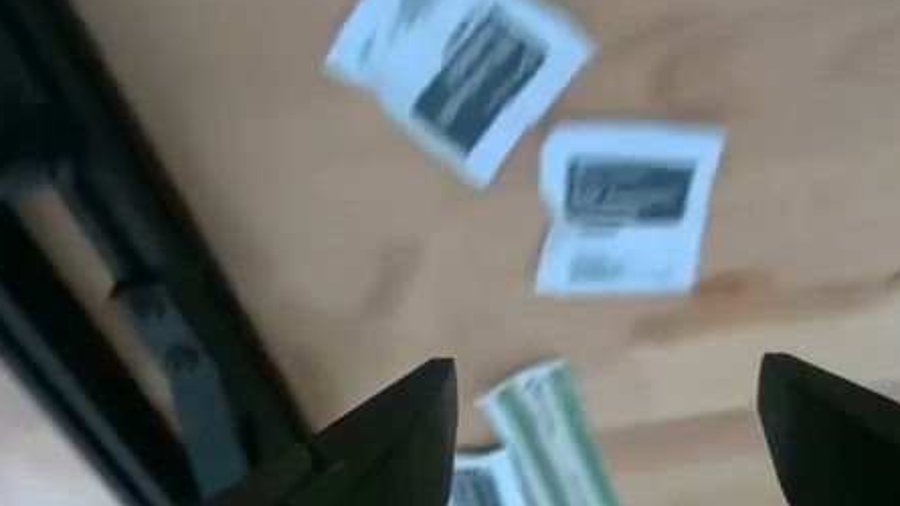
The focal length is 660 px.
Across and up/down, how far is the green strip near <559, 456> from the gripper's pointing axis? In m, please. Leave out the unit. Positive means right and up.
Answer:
(-0.005, -0.099)
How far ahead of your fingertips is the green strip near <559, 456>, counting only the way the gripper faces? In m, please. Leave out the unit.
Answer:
0.113
